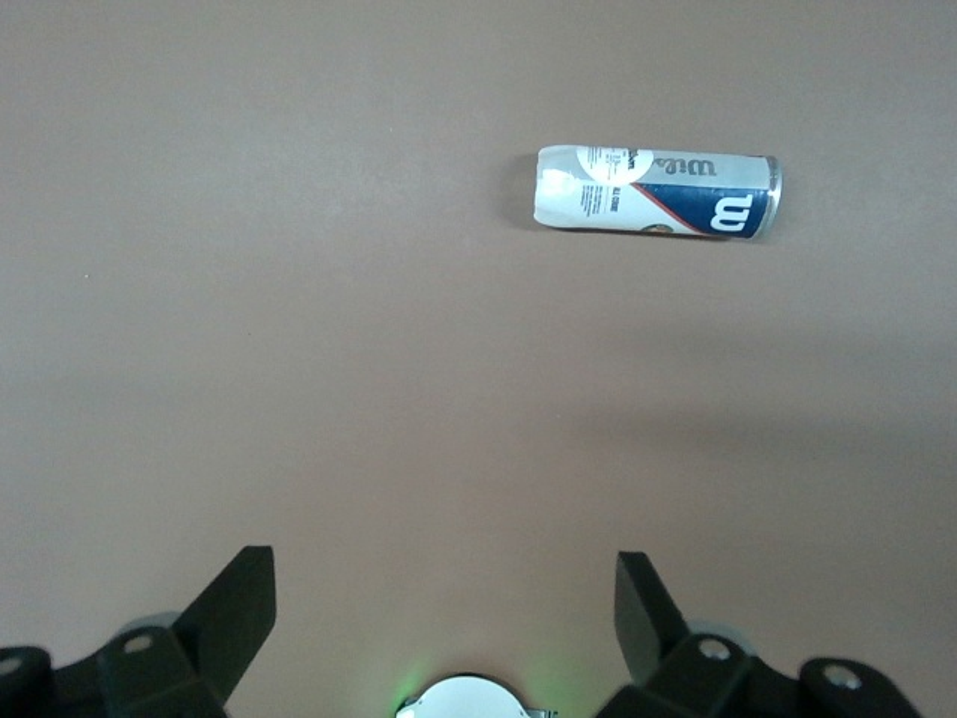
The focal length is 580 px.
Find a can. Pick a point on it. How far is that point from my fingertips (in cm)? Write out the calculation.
Where the fingertips would meet: pixel (446, 584), depth ≈ 16.4 cm
Can: pixel (709, 195), depth ≈ 51.5 cm
Ahead = object depth − fingertip depth = 51.5 − 16.4 = 35.1 cm
Right of the fingertips ≈ 21.3 cm
Down from the fingertips ≈ -21.4 cm
Distance = √(ahead² + right² + down²) = √(35.1² + 21.3² + (-21.4)²) = 46.3 cm
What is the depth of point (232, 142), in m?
0.609
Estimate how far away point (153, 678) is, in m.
0.095
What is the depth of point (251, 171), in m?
0.613
